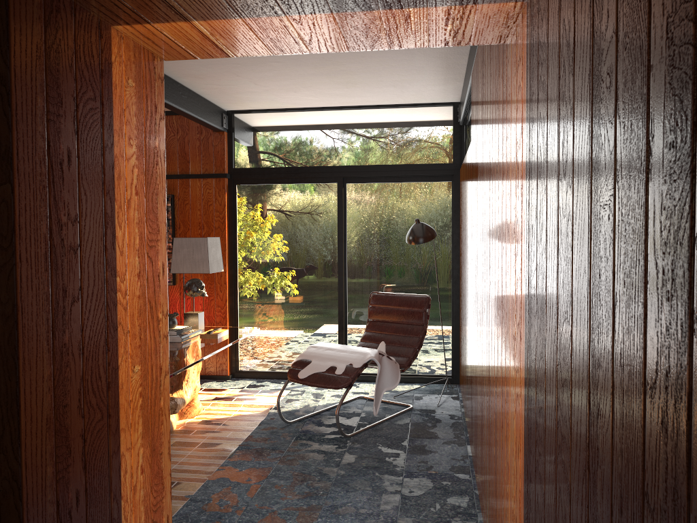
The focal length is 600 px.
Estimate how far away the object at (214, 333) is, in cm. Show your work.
Endpoints: (200, 337), (228, 330)
Physical size ≈ 21.3 cm
Apparent size = √((228 - 200)² + (337 - 330)²) = 29 px
Distance from the camera = focal length × physical size / apparent size = 600 × 21.3 / 29 = 440.7 cm
